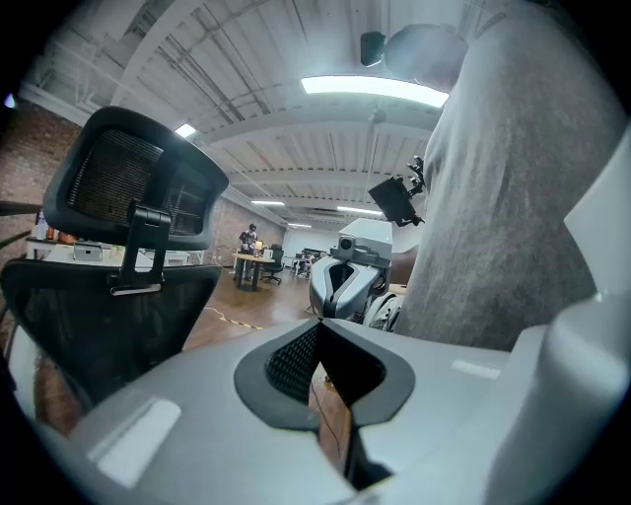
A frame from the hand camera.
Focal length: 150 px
The depth of the spot at <215, 224> is 4.2 m.
From the viewpoint of this photo, the spot at <313, 153> is 2.6 m away.
From the viewpoint of this photo, the spot at <315, 126> is 1.6 m away.
The spot at <315, 126> and the spot at <372, 255> sit about 2.2 m from each other.
The estimated depth of the spot at <372, 255> from the camera is 0.2 m.
